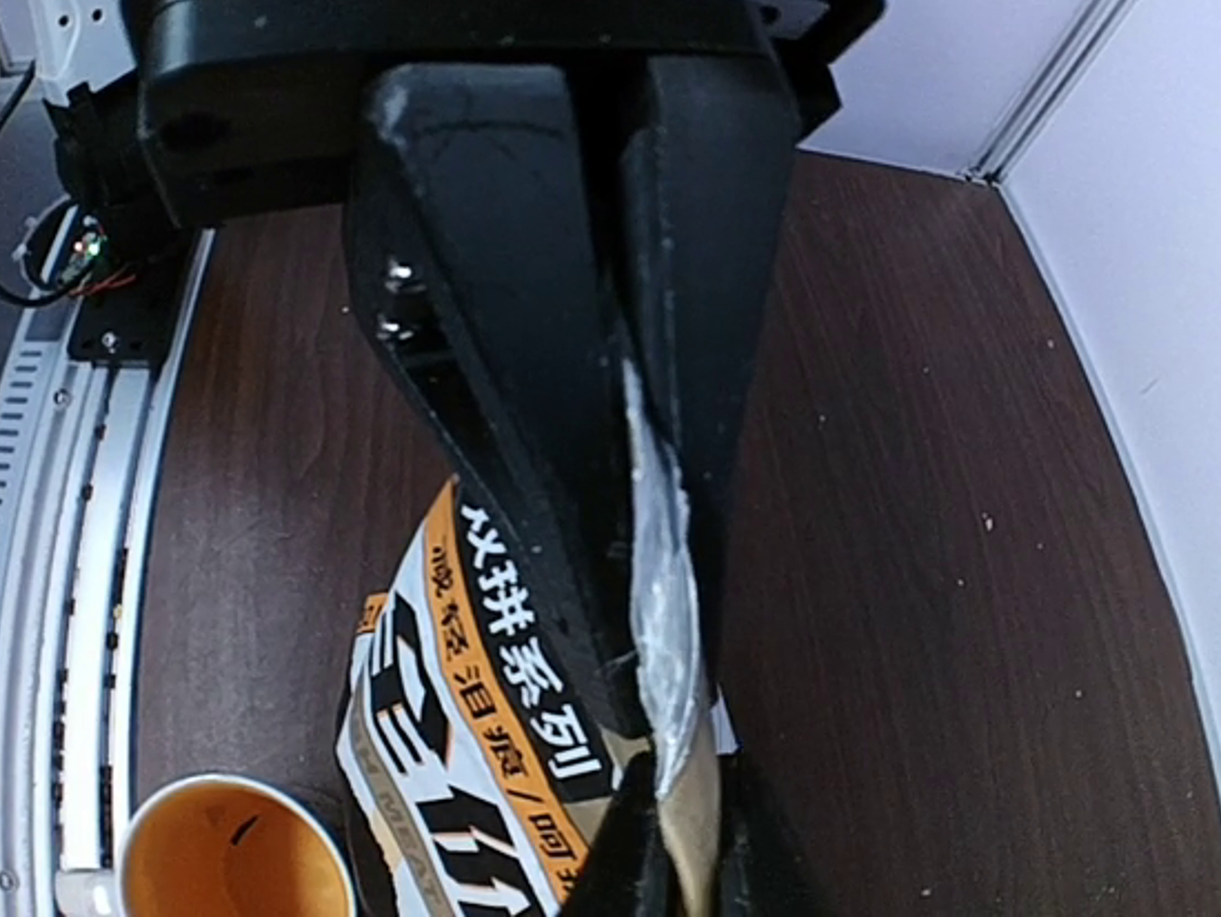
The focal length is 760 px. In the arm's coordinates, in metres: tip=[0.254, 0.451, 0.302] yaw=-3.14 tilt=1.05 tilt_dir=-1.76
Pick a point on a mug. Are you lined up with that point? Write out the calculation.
Mug: at (220, 844)
Going straight down, the gripper lands at: (508, 818)
Error right in the image ≈ -0.137 m
Error up in the image ≈ -0.035 m
Image right, in the arm's axes = (cos(yaw), sin(yaw)) = (cos(-3.14), sin(-3.14)) = (-1.000, -0.002)
Image up, in the arm's axes = (-sin(yaw), cos(yaw)) = (0.002, -1.000)
Move = error right × image right + error up × image up = -0.137 × (-1.000, -0.002) + (-0.035) × (0.002, -1.000) = (0.137, 0.035) m
Goal = tip + move = (0.254, 0.451) + (0.137, 0.035) = (0.391, 0.486) m
Length of the move = √(0.137² + 0.035²) = 0.141 m
Lined up (within 0.02 m)? 0.141 ≥ 0.02, so no
